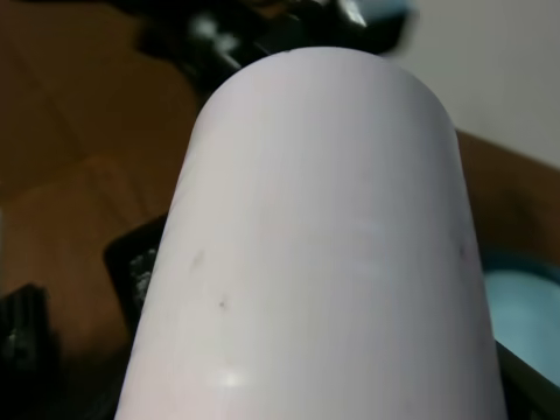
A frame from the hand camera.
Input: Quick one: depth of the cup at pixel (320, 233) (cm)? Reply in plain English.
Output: The cup at pixel (320, 233) sits 6.7 cm from the camera.
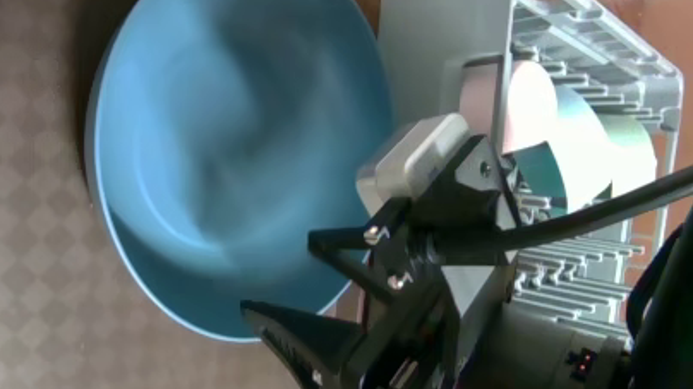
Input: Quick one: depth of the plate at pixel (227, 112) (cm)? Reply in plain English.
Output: The plate at pixel (227, 112) sits 32.5 cm from the camera.
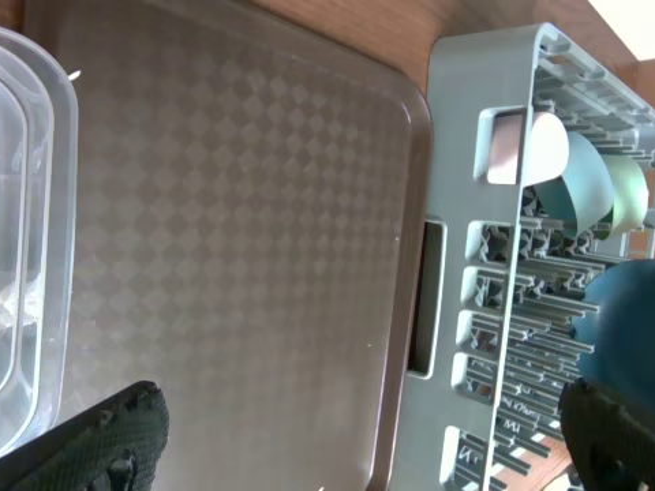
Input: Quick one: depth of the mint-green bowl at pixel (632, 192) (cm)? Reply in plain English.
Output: The mint-green bowl at pixel (632, 192) sits 51.7 cm from the camera.
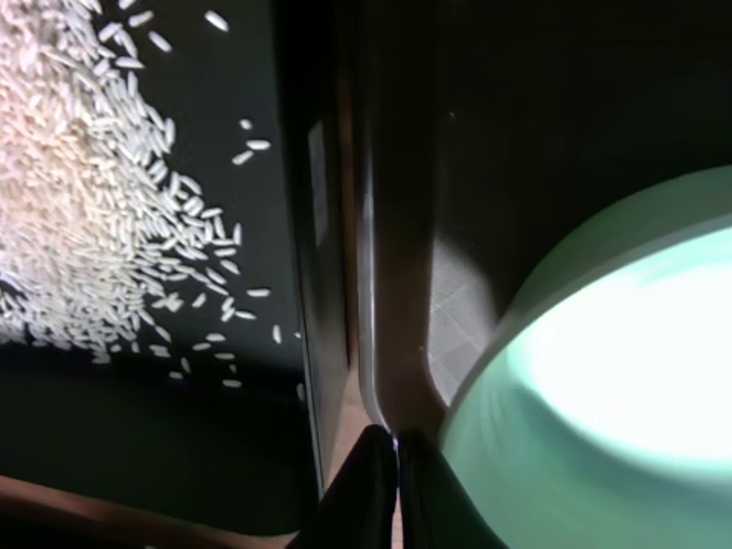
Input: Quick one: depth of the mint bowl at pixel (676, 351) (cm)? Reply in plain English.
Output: The mint bowl at pixel (676, 351) sits 11.2 cm from the camera.
